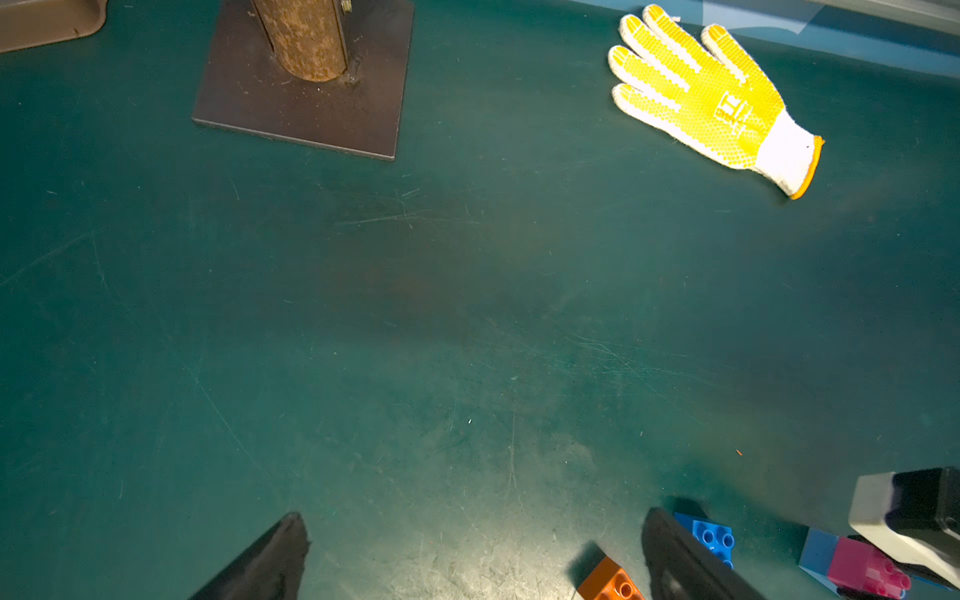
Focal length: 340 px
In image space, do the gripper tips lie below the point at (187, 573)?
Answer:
No
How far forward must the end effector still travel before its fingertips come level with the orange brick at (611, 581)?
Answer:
2.4 inches
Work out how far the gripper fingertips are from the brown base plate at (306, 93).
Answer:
12.0 inches
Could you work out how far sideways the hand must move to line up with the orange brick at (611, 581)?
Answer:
Right: 3.5 inches
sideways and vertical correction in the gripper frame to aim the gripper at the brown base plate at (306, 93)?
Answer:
Left: 5.2 inches, up: 4.5 inches
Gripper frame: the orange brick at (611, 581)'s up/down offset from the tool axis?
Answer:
Down: 6.1 inches
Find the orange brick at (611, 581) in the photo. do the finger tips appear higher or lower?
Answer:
Higher
